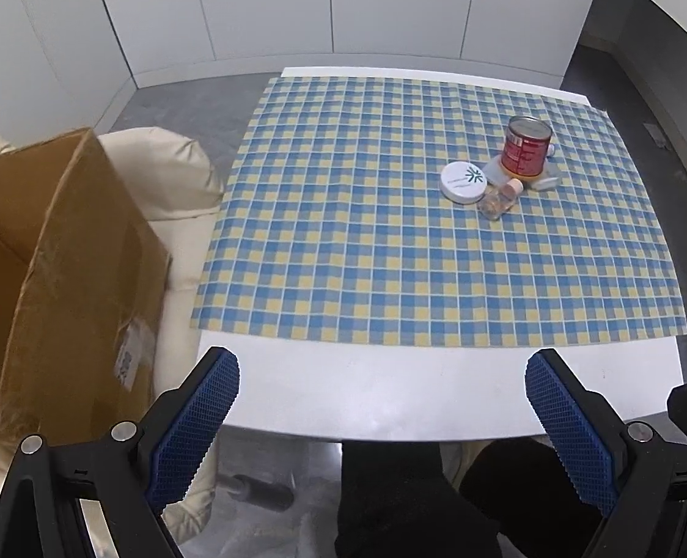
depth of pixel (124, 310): 0.331m
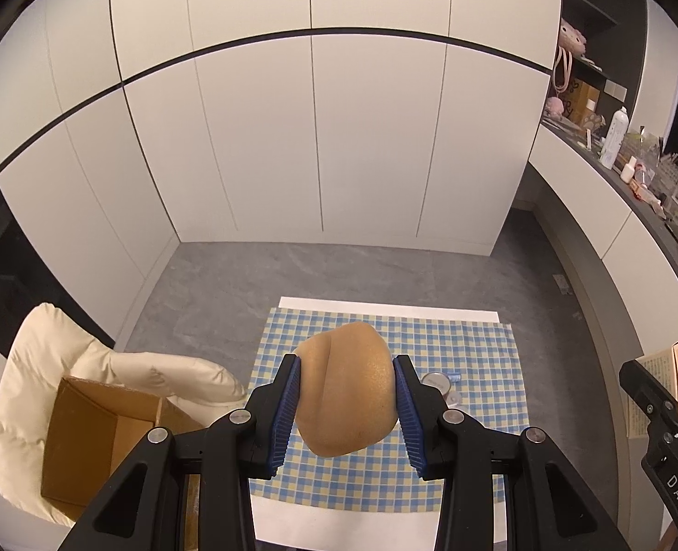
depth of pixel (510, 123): 0.871m
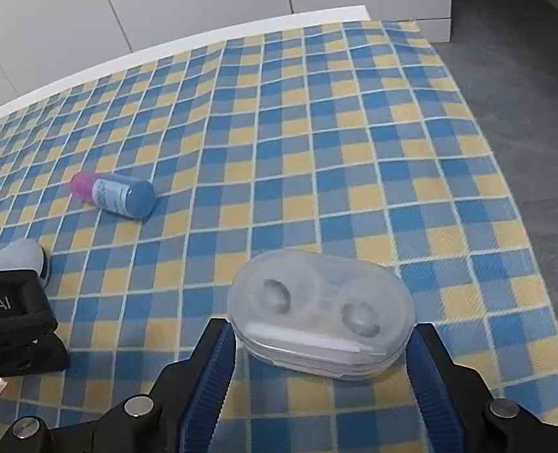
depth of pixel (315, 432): 0.113m
